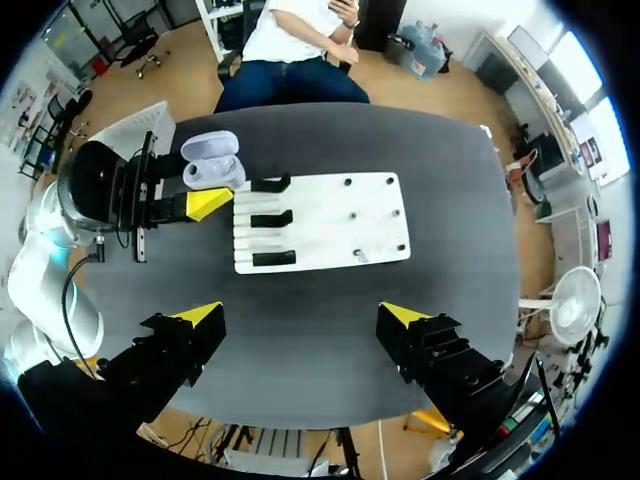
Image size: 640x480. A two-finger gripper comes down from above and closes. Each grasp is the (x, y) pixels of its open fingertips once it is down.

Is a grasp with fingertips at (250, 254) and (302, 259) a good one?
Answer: Yes

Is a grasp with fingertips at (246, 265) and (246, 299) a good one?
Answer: No

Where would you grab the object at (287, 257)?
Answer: [[275, 247], [276, 272]]

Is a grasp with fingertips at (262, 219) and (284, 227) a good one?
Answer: No

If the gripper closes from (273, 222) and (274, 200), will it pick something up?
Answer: No

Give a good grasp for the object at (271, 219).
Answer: [[272, 212], [273, 235]]

